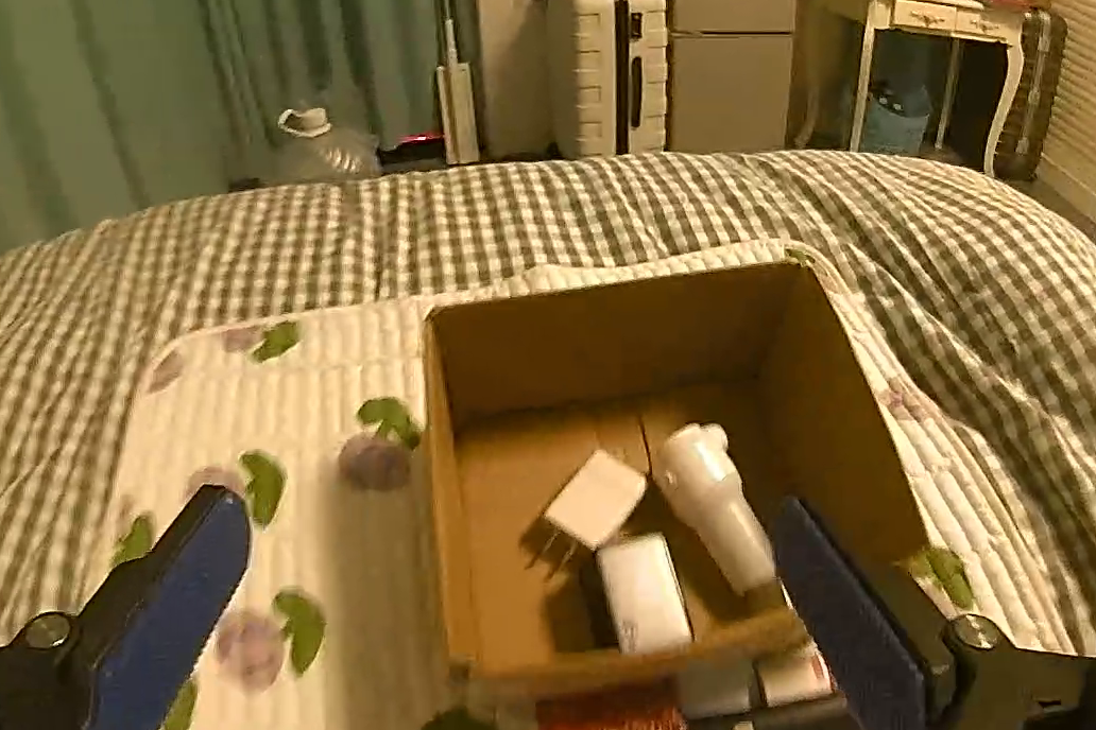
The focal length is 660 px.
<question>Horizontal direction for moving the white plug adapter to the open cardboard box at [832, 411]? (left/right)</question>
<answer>right</answer>
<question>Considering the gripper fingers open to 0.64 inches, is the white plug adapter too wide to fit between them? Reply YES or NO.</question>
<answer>YES</answer>
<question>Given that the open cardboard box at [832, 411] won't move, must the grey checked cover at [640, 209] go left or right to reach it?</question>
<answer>right</answer>
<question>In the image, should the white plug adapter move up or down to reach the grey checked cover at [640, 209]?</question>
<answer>up</answer>
